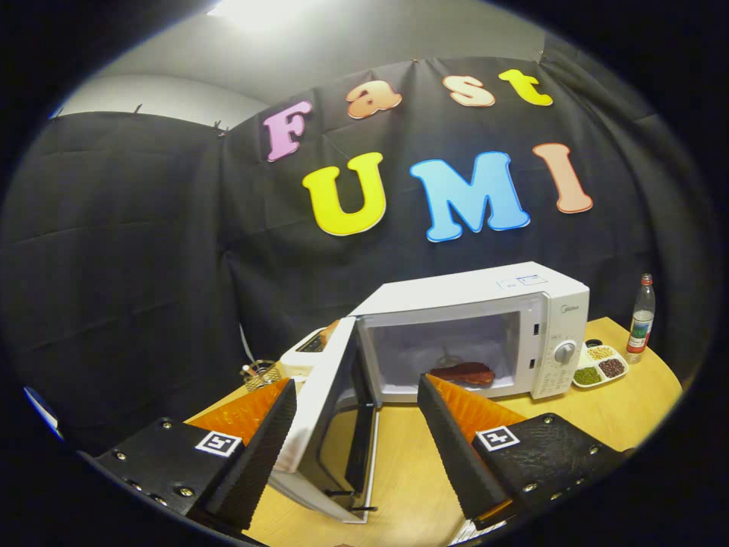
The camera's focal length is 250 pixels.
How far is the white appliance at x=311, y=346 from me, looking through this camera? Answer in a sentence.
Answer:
In camera coordinates, the white appliance at x=311, y=346 has a depth of 18.3 inches.
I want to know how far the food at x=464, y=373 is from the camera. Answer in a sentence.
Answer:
The depth at the food at x=464, y=373 is 15.7 inches.
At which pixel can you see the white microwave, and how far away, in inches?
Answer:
x=471, y=304, 12.1 inches
